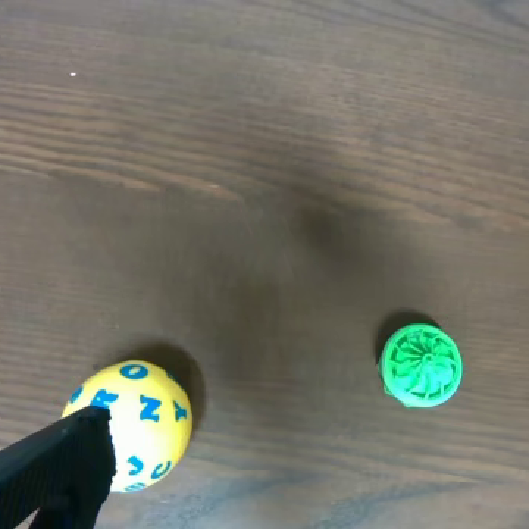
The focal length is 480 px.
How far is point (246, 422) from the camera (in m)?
0.30
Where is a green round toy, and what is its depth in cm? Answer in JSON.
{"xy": [420, 359], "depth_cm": 29.8}
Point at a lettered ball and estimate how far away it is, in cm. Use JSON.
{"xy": [132, 388], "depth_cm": 24.1}
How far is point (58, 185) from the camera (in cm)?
33.7
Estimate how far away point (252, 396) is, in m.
0.30
